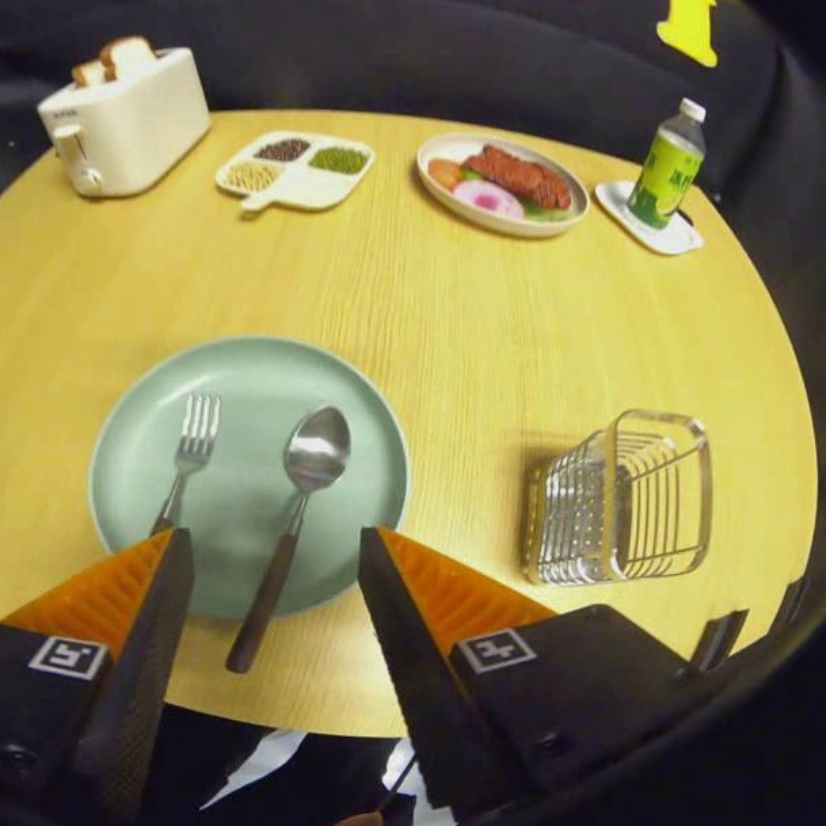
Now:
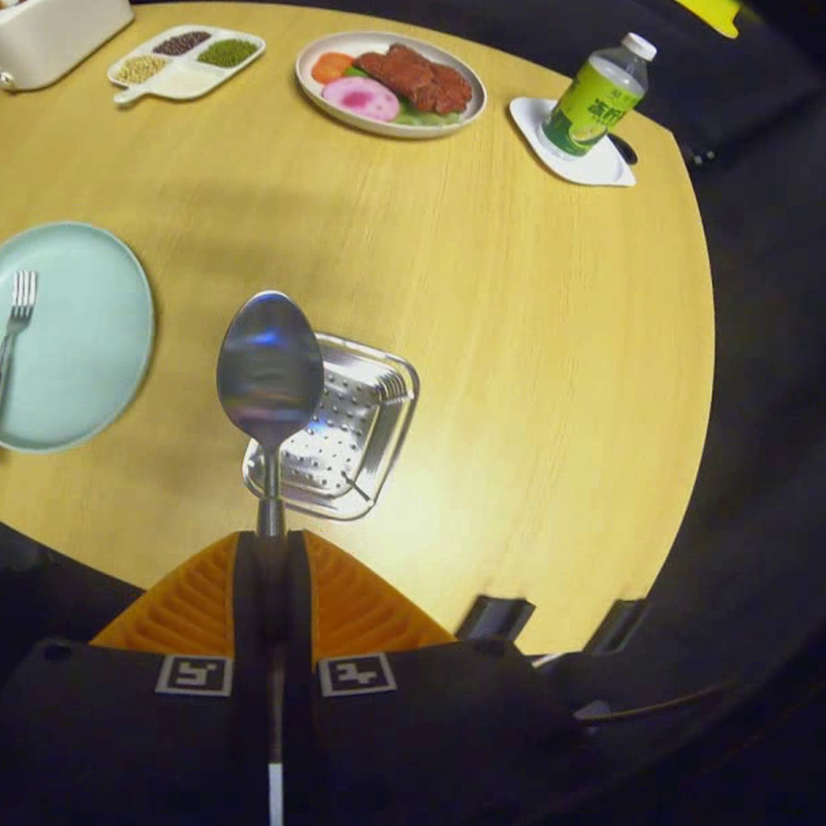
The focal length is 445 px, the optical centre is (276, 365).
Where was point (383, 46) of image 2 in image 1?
[477, 149]
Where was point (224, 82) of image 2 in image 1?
[352, 189]
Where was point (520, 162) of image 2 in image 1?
[623, 244]
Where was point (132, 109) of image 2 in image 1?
[257, 219]
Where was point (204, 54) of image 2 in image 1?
[315, 161]
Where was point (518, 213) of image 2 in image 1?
[643, 291]
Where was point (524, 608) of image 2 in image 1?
[737, 617]
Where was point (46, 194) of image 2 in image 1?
[184, 310]
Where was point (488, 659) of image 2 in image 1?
on the gripper
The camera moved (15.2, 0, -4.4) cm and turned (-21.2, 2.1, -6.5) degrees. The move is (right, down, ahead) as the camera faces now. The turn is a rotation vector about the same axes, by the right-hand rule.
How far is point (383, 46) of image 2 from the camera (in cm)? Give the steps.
Match in image 1: (477, 149)
Lens distortion: too large to triangulate
Estimated depth ≈ 37.9 cm
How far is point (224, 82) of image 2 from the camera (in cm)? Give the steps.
Match in image 1: (352, 189)
Lens distortion: too large to triangulate
Estimated depth ≈ 39.1 cm
